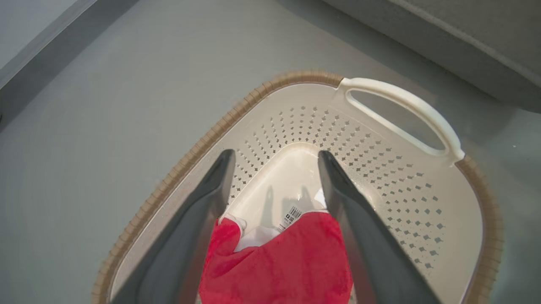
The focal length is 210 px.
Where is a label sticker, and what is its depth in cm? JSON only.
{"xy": [290, 215], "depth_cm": 29.2}
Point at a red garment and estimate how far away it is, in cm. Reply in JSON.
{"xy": [292, 270], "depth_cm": 21.7}
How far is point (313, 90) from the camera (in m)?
0.203
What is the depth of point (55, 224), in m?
0.316
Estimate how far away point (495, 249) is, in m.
0.144
